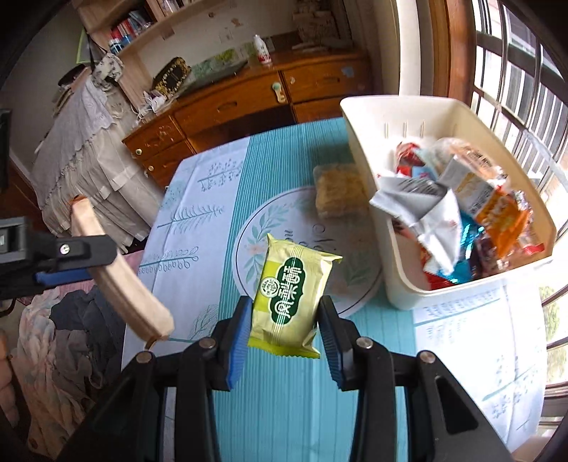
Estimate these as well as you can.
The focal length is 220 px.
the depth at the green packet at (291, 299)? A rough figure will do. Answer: About 12 centimeters.
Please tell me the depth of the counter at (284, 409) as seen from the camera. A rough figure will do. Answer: About 19 centimeters.
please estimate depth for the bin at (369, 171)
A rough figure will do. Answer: About 21 centimeters.
